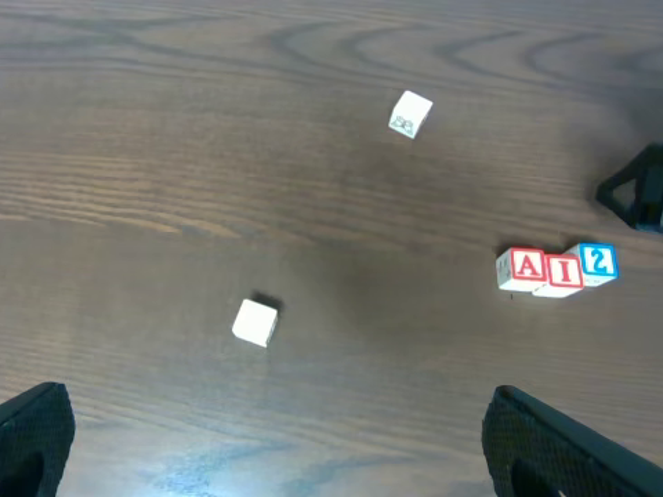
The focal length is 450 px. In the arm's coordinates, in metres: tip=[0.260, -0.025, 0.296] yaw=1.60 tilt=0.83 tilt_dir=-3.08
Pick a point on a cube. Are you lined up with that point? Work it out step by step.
Cube: pixel (521, 268)
Spot straight below the gripper: (280, 421)
Offset right in the image ≈ 0.209 m
Offset up in the image ≈ 0.126 m
Image right, in the arm's axes = (cos(yaw), sin(yaw)) = (cos(1.60), sin(1.60)) = (-0.029, 1.000)
Image up, in the arm's axes = (-sin(yaw), cos(yaw)) = (-1.000, -0.029)
Move = offset right × image right + offset up × image up = 0.209 × (-0.029, 1.000) + 0.126 × (-1.000, -0.029) = (-0.132, 0.205) m
New position = tip + move = (0.260, -0.025) + (-0.132, 0.205) = (0.128, 0.180) m
Length of the move = √((-0.132)² + 0.205²) = 0.244 m
Lined up (within 0.02 m)? 0.244 ≥ 0.02, so no
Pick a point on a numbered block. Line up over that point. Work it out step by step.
Numbered block: pixel (564, 285)
Spot straight below the gripper: (280, 421)
Offset right in the image ≈ 0.242 m
Offset up in the image ≈ 0.111 m
Image right, in the arm's axes = (cos(yaw), sin(yaw)) = (cos(1.60), sin(1.60)) = (-0.029, 1.000)
Image up, in the arm's axes = (-sin(yaw), cos(yaw)) = (-1.000, -0.029)
Move = offset right × image right + offset up × image up = 0.242 × (-0.029, 1.000) + 0.111 × (-1.000, -0.029) = (-0.118, 0.239) m
New position = tip + move = (0.260, -0.025) + (-0.118, 0.239) = (0.142, 0.214) m
Length of the move = √((-0.118)² + 0.239²) = 0.267 m
Lined up before moving (within 0.02 m)? 0.267 ≥ 0.02, so no
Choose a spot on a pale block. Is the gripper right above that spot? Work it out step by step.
Pale block: pixel (257, 316)
Spot straight below the gripper: (280, 421)
Offset right in the image ≈ -0.020 m
Offset up in the image ≈ 0.084 m
Image right, in the arm's axes = (cos(yaw), sin(yaw)) = (cos(1.60), sin(1.60)) = (-0.029, 1.000)
Image up, in the arm's axes = (-sin(yaw), cos(yaw)) = (-1.000, -0.029)
Move = offset right × image right + offset up × image up = -0.020 × (-0.029, 1.000) + 0.084 × (-1.000, -0.029) = (-0.083, -0.022) m
New position = tip + move = (0.260, -0.025) + (-0.083, -0.022) = (0.177, -0.047) m
Length of the move = √((-0.083)² + (-0.022)²) = 0.086 m
Lined up (within 0.02 m)? 0.086 ≥ 0.02, so no
